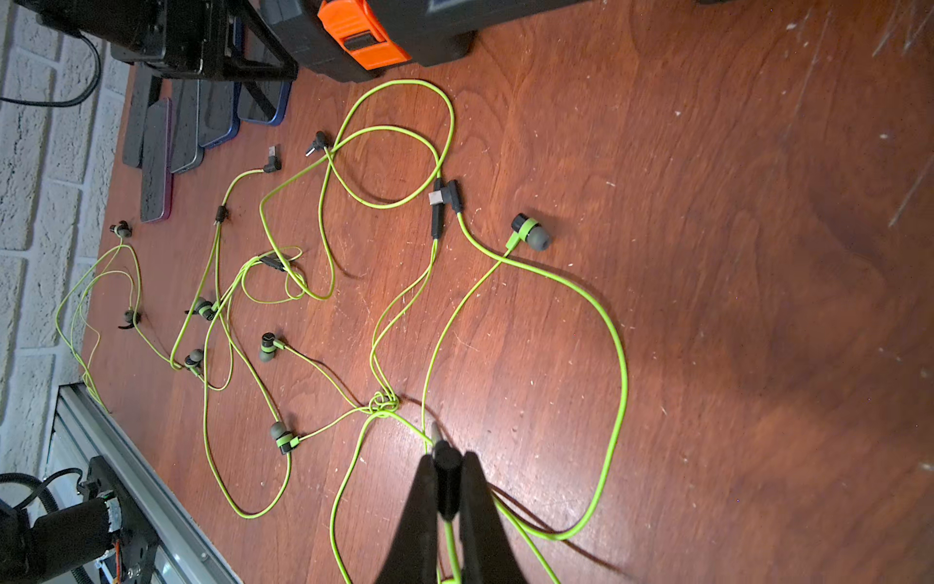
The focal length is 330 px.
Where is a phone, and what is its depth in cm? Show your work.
Location: (157, 142)
Edges: (155, 221), (159, 100)
Size in pixels = sqrt((159 - 155)^2 + (221 - 100)^2) = 121 px
Physical size ≈ 14.5 cm
Distance = focal length * physical size / size in pixels = 330 * 14.5 / 121 = 39.5 cm
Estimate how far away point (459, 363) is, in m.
0.20
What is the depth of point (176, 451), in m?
0.35
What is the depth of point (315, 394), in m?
0.25
